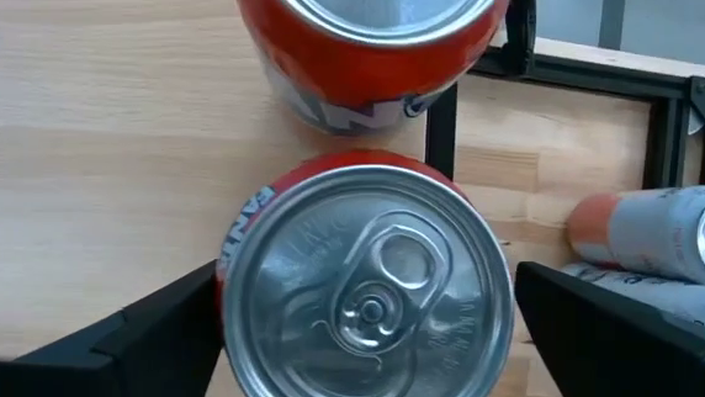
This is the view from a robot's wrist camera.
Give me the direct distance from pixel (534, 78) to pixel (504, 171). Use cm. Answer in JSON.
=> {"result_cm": 8.4}
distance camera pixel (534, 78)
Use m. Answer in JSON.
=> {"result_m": 0.350}
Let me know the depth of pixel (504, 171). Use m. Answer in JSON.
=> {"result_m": 0.356}
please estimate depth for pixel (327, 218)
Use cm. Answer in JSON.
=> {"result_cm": 8.6}
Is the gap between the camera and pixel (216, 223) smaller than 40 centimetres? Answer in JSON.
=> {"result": true}
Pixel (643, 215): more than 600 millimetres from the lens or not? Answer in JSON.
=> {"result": false}
